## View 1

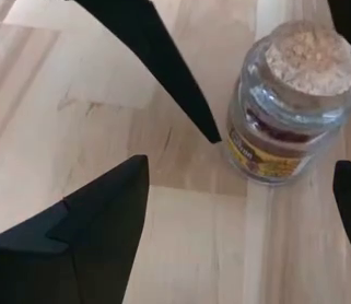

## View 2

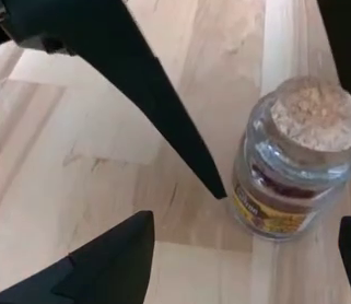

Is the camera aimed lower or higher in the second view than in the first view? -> Higher
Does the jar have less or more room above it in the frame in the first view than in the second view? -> Less
